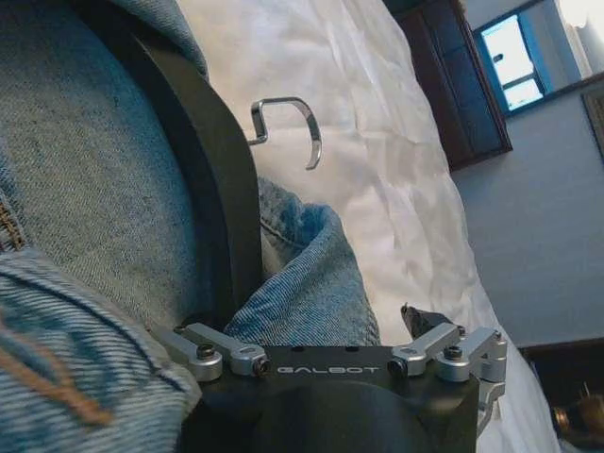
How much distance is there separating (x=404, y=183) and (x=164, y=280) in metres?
0.52

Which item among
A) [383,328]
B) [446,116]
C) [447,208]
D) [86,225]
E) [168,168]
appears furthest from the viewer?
[446,116]

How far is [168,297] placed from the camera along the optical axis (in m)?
0.17

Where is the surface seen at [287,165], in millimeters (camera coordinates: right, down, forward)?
(-9, -54, 315)

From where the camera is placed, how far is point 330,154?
0.37m

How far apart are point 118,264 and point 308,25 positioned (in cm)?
34.4

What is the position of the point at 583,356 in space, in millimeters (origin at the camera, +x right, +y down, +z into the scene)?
(2091, 932, 2670)

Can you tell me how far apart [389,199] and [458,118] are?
7.588ft

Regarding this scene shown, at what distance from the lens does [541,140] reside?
2675 mm

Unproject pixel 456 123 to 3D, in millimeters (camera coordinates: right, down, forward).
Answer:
(1073, -716, 2482)

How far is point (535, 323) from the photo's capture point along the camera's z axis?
2920 millimetres

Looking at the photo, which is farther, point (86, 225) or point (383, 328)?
point (383, 328)

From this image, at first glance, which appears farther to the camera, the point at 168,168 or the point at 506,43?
the point at 506,43

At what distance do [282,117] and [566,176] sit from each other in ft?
10.02

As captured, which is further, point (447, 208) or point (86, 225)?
point (447, 208)

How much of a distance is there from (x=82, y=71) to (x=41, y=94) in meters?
0.02

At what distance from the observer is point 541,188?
2.73 meters

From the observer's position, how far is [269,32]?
0.33 m

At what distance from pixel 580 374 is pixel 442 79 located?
2.31 m

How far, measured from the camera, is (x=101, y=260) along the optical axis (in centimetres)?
14.0

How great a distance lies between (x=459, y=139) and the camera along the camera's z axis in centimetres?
249.3

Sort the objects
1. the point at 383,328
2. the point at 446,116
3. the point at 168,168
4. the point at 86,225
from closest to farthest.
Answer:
the point at 86,225, the point at 168,168, the point at 383,328, the point at 446,116

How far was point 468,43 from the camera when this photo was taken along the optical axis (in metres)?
2.36
